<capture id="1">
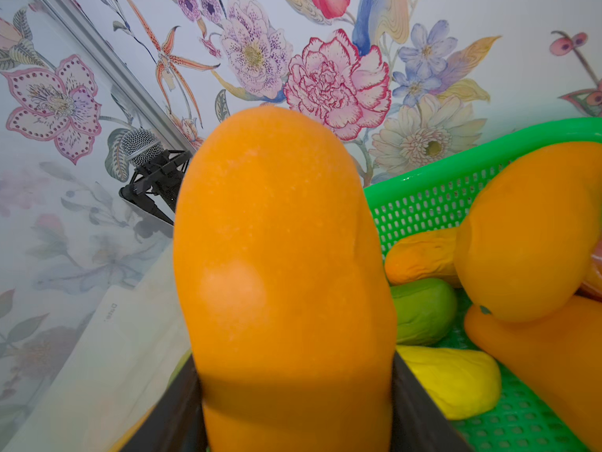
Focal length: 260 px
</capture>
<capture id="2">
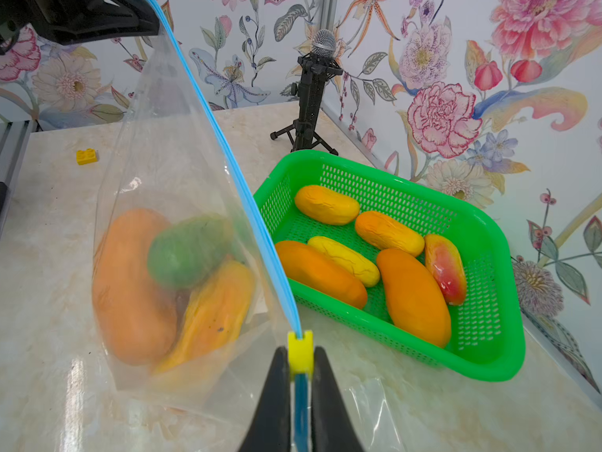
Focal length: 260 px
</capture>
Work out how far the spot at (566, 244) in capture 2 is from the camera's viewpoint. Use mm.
approximately 373 millimeters
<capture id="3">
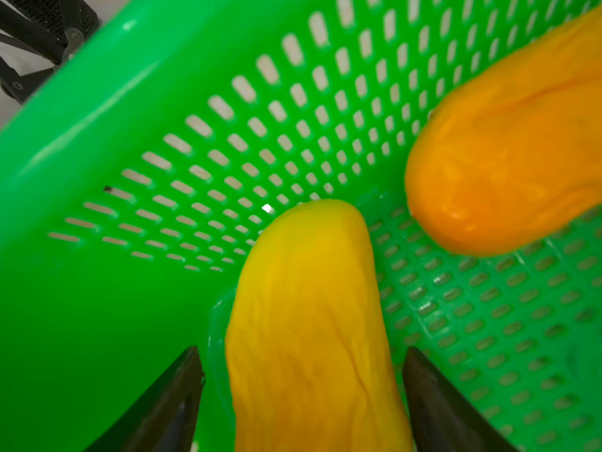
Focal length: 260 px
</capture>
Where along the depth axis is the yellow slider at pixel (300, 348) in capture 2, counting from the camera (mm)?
approximately 88 millimeters
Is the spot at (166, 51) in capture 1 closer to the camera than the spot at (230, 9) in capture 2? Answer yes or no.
yes
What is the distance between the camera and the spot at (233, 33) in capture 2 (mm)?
approximately 666 millimeters
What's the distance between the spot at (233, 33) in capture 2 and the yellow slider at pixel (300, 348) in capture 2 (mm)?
approximately 783 millimeters
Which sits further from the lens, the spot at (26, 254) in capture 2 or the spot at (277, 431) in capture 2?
the spot at (26, 254) in capture 2
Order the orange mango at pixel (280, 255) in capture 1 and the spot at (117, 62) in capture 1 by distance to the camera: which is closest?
the orange mango at pixel (280, 255) in capture 1
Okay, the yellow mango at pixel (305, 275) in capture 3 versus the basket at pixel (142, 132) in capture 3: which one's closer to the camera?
the basket
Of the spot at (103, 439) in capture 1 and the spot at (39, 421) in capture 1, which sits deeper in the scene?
the spot at (39, 421) in capture 1
